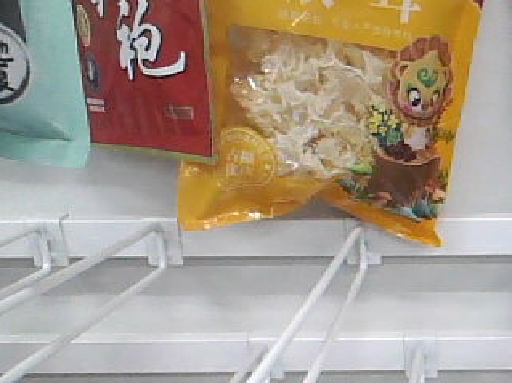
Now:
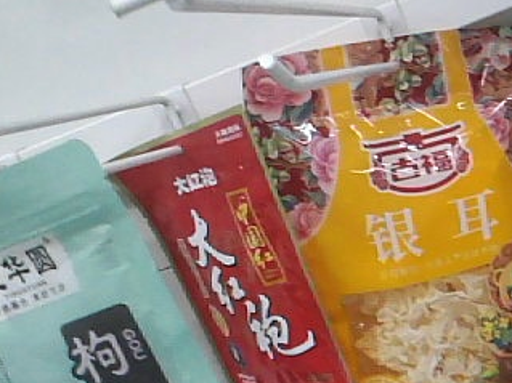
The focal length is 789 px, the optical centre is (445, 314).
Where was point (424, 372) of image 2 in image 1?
[294, 141]
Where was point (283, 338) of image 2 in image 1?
[150, 54]
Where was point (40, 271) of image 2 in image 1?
out of view
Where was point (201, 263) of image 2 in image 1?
out of view
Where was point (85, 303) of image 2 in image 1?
out of view
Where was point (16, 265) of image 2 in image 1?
out of view
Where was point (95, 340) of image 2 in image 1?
out of view
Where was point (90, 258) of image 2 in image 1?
out of view
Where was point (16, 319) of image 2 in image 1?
out of view
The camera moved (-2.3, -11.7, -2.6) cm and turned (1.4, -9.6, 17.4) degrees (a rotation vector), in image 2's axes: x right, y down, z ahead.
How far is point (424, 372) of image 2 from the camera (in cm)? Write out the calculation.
Same point in image 1: (294, 141)
Lens distortion: small
Corrected for the turn = (294, 141) rotated by (-1.4, 9.6, -17.4) degrees = (386, 196)
Disparity in y = 196 − 372 = -176 px
Pixels from centre = 196 − 314 = -118 px
Depth = (focal length × move down − pixels from centre × move ahead) / disparity = (789 × (-11.7) − (-118) × (-2.6)) / (-176) = (-9231.3 − 306.8) / (-176) = -9538.1 / (-176) = 54.2 cm
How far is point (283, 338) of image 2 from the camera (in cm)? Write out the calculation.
Same point in image 1: (150, 54)
Lens distortion: small
Corrected for the turn = (150, 54) rotated by (-1.4, 9.6, -17.4) degrees = (236, 163)
Disparity in y = 163 − 338 = -175 px
Pixels from centre = 163 − 314 = -151 px
Depth = (focal length × move down − pixels from centre × move ahead) / disparity = (789 × (-11.7) − (-151) × (-2.6)) / (-175) = (-9231.3 − 392.6) / (-175) = -9623.9 / (-175) = 55.0 cm
